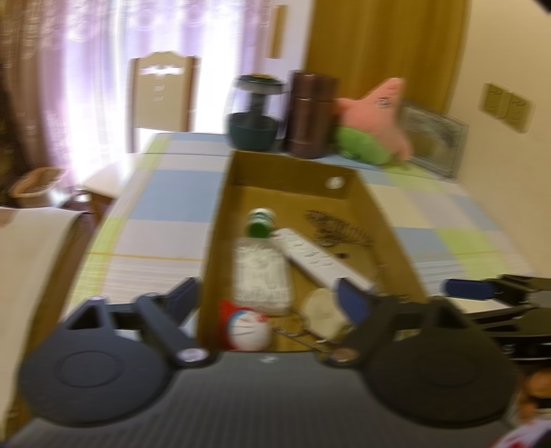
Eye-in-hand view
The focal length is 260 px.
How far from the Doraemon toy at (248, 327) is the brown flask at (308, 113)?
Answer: 46.6 cm
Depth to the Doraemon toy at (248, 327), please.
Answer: 18.8 cm
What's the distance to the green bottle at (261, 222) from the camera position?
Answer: 32.0 cm
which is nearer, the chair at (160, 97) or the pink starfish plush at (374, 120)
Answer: the pink starfish plush
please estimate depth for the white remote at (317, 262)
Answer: 28.8 cm
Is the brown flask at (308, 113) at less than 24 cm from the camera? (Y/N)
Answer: N
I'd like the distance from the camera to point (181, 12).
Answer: 95.8 cm
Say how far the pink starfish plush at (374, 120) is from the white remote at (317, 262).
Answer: 40.9 cm
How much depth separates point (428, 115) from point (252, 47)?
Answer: 57.2 cm
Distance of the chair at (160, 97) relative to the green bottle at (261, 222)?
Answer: 105.4 cm
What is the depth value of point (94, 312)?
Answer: 7.6 cm
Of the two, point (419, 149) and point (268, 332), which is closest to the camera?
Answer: point (268, 332)
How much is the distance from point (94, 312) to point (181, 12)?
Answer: 146.4 cm
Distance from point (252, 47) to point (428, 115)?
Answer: 101.0 cm
